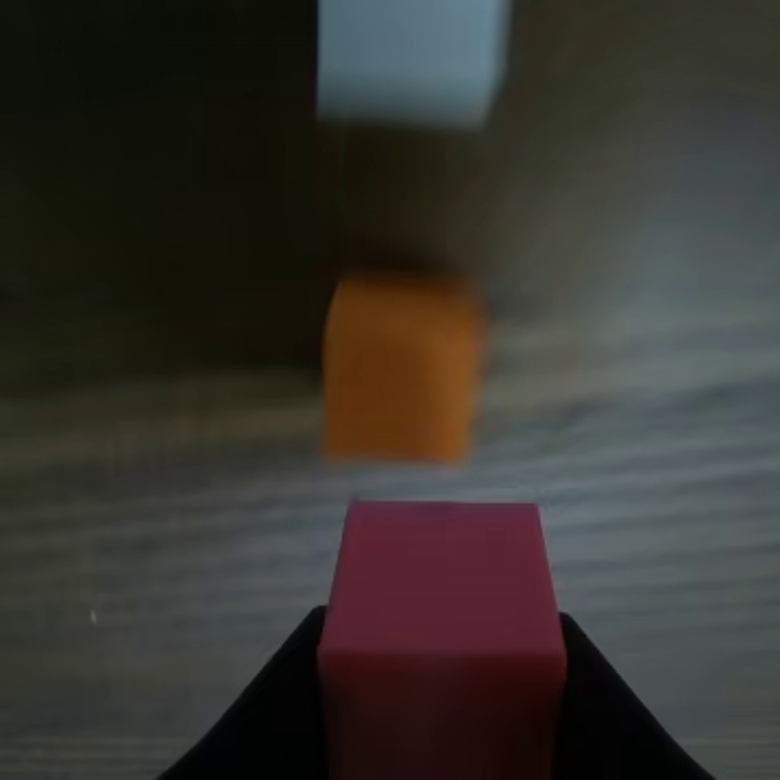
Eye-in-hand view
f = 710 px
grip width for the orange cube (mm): 29
